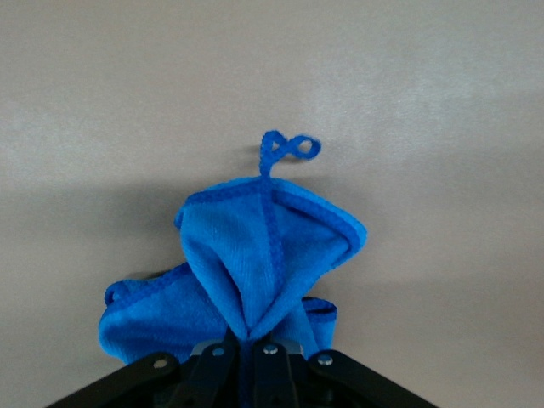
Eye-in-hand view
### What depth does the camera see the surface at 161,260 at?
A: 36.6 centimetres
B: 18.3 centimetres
B

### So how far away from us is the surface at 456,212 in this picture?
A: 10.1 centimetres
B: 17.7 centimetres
B

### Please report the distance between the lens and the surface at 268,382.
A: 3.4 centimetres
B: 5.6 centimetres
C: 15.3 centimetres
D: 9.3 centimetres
D

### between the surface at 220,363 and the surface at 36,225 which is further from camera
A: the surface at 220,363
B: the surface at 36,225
B

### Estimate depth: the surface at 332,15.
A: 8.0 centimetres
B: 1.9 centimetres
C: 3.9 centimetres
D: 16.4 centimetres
D

